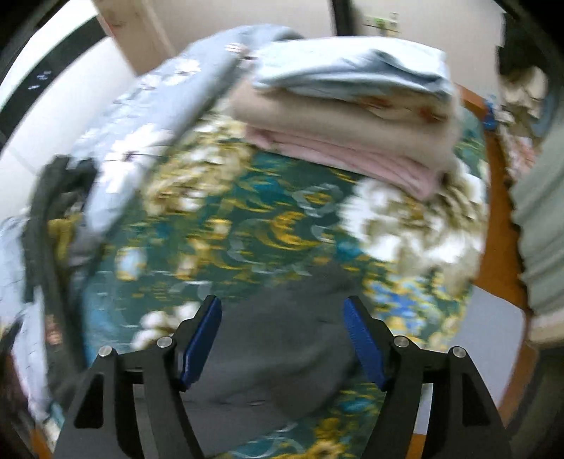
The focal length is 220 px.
If I'm looking through this camera, how far away is pixel (219,356) (centimetres)? Format: JSON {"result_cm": 21.6}
Which of these two is further from the camera: the floral bedspread at (247,226), pixel (154,351)? Format: JSON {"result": "floral bedspread at (247,226)"}
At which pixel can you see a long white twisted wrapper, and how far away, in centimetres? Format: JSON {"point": null, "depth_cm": null}
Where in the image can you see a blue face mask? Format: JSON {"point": null}
